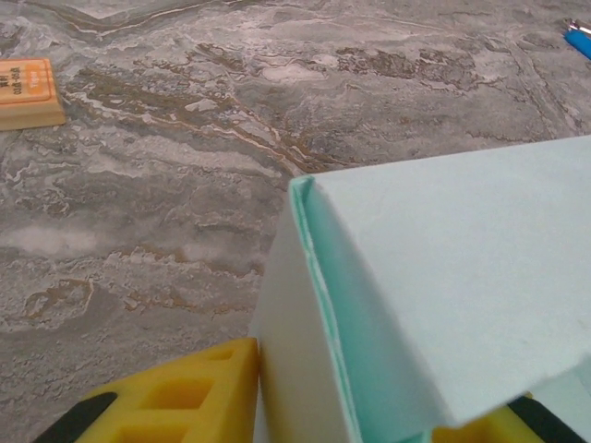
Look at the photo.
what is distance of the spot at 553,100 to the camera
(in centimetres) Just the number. 28.3
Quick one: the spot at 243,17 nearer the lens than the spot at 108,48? No.
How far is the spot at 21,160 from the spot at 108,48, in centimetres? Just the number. 8.2
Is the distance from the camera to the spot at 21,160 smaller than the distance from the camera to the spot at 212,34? Yes.
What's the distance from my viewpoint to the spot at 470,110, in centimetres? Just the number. 25.0
